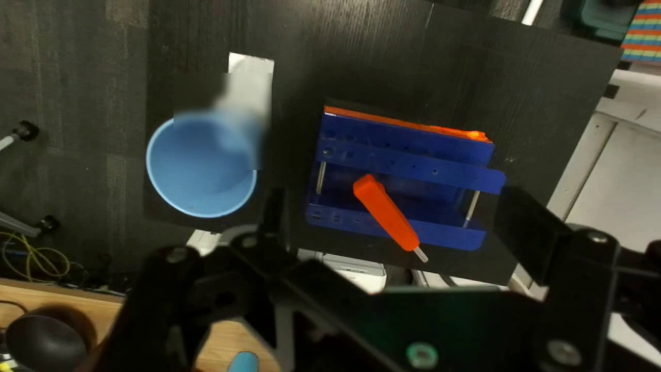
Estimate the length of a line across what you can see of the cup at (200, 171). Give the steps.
True size ≈ 9.3 cm
Edge pixels: (195, 216), (207, 111)
Size in pixels = √((207 - 195)² + (216 - 111)²) = 106 px
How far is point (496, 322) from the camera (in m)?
0.08
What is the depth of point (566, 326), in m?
0.07
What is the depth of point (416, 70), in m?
0.41
